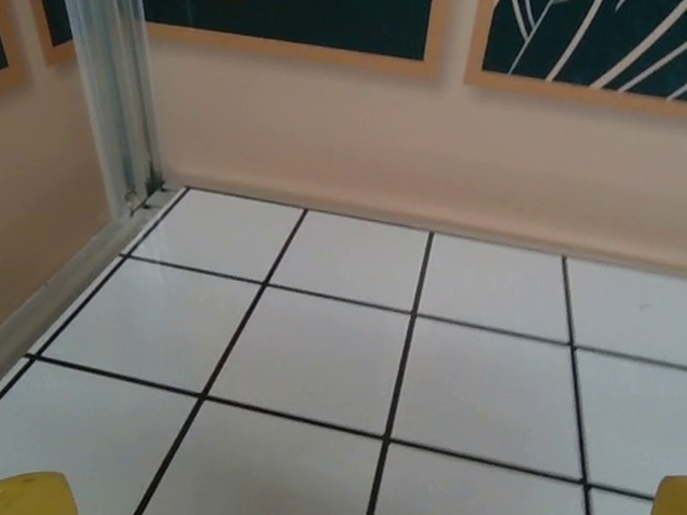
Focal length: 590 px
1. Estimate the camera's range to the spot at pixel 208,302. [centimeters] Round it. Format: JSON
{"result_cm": 38}
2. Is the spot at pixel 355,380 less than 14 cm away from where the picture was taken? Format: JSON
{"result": false}
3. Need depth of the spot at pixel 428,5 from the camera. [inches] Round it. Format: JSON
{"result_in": 16}
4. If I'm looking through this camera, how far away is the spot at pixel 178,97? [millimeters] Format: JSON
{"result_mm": 486}
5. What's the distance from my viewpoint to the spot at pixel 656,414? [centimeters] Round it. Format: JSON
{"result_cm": 32}
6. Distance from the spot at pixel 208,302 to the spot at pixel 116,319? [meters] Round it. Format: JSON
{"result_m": 0.06}
